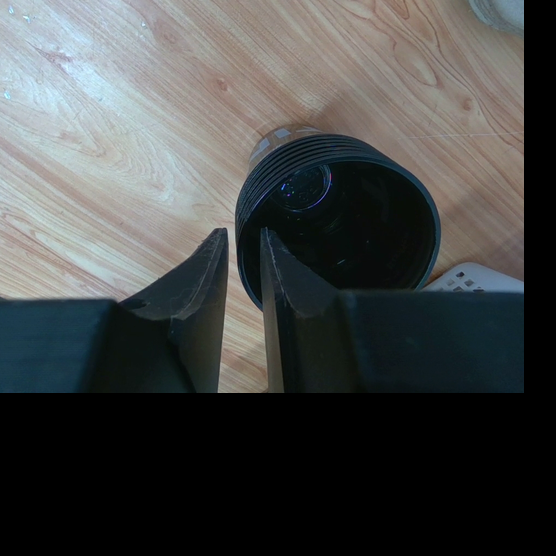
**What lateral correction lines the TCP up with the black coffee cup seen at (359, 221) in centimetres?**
Just about 7.1 cm to the right.

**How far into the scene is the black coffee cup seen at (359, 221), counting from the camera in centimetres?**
The camera is 21.4 cm from the black coffee cup seen at (359, 221).

